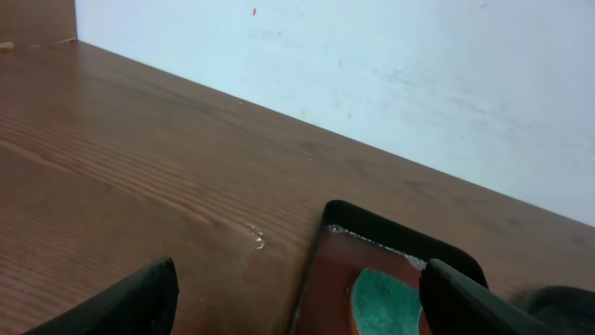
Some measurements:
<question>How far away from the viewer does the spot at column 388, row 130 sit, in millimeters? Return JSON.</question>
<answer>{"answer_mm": 581}</answer>
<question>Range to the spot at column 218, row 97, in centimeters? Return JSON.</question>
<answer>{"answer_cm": 56.9}</answer>
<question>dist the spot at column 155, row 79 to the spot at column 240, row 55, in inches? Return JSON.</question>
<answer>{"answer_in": 6.4}</answer>
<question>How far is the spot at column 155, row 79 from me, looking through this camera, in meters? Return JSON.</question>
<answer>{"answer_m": 0.550}</answer>
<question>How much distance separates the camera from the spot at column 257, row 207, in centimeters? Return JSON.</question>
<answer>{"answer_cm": 35.9}</answer>
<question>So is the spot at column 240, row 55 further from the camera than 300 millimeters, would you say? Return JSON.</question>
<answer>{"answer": true}</answer>
